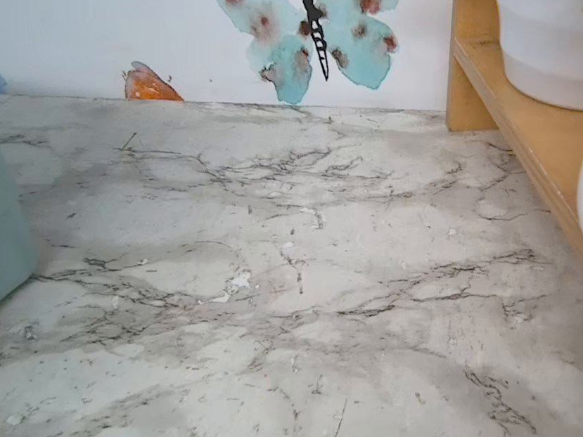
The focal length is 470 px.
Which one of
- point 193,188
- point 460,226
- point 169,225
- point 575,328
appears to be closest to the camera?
point 575,328

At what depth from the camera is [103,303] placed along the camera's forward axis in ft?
0.926

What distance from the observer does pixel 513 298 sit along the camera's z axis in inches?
9.34

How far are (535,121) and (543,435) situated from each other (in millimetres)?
151

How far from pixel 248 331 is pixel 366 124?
21.9cm

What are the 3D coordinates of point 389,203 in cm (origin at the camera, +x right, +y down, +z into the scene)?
(6.7, -1.0, 31.8)

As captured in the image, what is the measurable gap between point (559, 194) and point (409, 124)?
0.742 ft

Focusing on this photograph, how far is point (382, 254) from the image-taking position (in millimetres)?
280

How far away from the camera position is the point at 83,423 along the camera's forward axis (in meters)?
0.227

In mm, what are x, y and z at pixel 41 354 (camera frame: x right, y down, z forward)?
(-110, 61, 261)

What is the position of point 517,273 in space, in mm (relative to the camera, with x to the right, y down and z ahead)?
(130, 29, 250)

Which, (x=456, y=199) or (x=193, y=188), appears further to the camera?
(x=193, y=188)

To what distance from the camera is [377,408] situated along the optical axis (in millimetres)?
204

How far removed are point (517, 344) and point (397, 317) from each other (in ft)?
0.209

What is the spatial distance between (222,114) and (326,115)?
0.085 m

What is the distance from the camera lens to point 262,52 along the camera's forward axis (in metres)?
0.439

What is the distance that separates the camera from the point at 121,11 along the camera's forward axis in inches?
18.14

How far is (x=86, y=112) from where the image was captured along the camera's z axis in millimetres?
462

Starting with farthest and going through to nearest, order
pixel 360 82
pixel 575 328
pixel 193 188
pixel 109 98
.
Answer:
pixel 109 98 > pixel 360 82 > pixel 193 188 > pixel 575 328

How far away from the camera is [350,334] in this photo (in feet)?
0.781

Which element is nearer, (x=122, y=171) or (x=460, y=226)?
(x=460, y=226)

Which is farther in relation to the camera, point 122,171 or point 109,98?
point 109,98

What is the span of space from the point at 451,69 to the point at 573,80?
0.475ft
